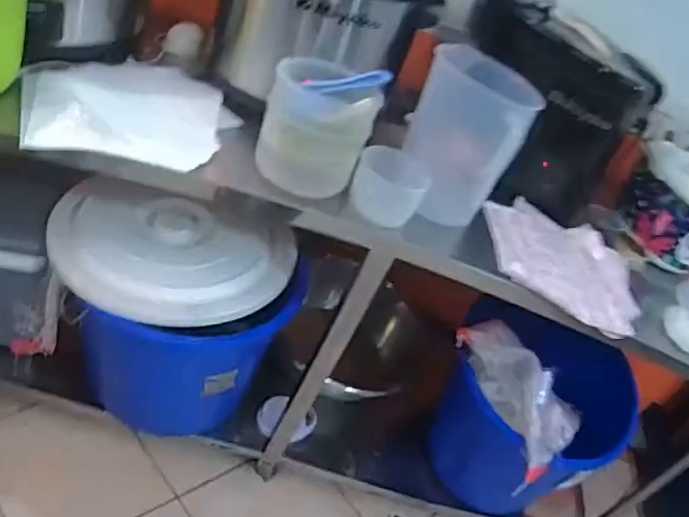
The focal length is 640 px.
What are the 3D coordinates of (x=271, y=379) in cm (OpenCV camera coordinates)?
(-16.7, 27.7, 144.2)

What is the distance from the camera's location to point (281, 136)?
0.980 meters

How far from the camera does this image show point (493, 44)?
1143 mm

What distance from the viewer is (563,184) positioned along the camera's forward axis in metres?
1.376

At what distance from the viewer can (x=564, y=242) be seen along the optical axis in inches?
49.25

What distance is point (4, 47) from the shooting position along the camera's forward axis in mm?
896

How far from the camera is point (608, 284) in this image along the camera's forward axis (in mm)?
1122

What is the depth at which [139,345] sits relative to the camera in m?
1.156

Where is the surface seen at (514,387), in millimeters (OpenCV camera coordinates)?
(359, 245, 1272)

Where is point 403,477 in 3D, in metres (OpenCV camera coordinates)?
(0.170, 0.548, 1.583)

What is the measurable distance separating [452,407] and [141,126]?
3.441 ft

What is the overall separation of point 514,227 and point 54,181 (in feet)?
3.092

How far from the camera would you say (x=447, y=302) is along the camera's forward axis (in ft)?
5.359

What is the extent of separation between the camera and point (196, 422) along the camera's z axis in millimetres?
1338
